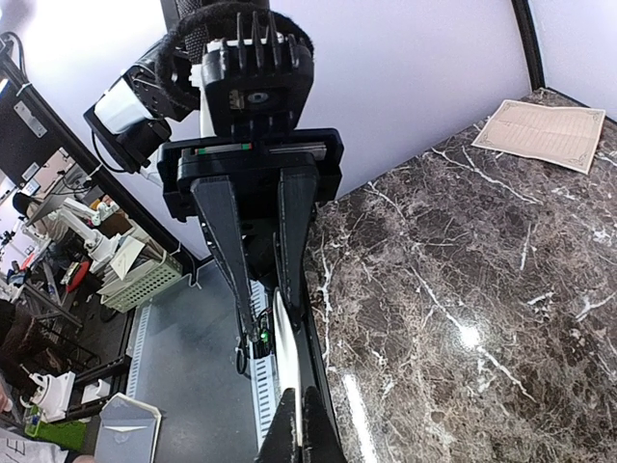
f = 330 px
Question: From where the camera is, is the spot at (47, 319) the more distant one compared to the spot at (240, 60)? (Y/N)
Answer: Y

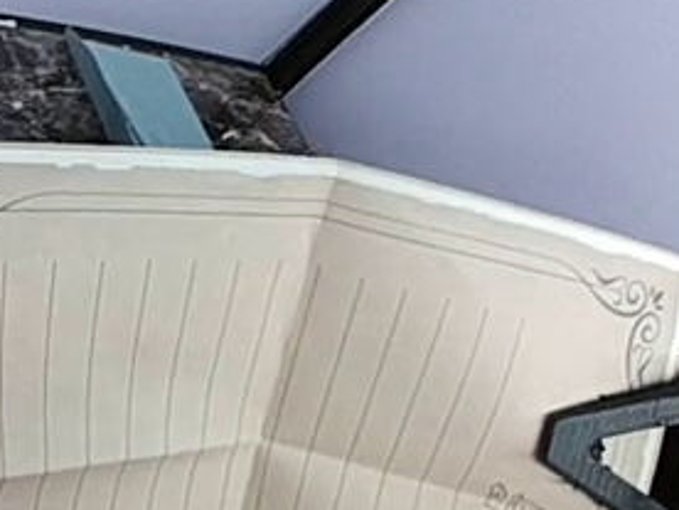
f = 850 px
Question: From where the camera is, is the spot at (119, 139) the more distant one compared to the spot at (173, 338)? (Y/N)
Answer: Y

